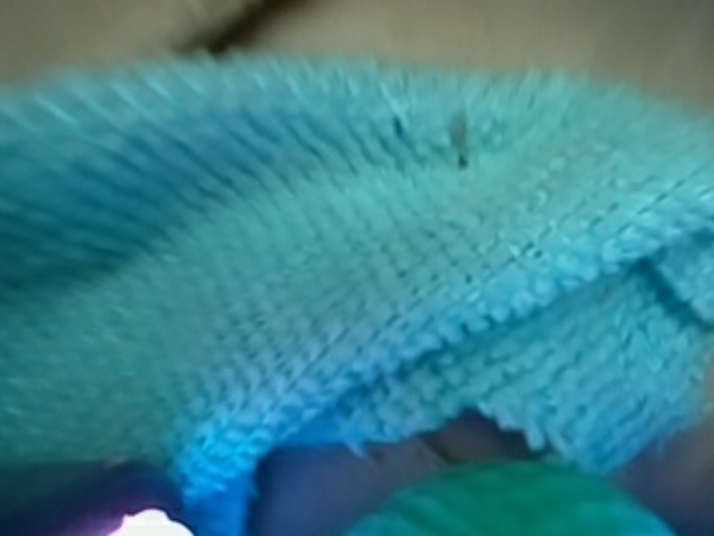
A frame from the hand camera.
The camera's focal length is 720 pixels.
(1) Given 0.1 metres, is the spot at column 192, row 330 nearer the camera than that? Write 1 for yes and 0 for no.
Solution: 1
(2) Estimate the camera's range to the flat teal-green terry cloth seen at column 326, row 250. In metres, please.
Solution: Maybe 0.071 metres.
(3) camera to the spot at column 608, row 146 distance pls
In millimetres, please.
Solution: Somewhere near 71 millimetres.
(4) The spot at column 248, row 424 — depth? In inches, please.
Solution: That's 2.9 inches.
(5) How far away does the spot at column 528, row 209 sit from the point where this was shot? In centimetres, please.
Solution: Estimated at 7.0 centimetres.
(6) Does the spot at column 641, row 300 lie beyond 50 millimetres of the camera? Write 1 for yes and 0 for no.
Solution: 1
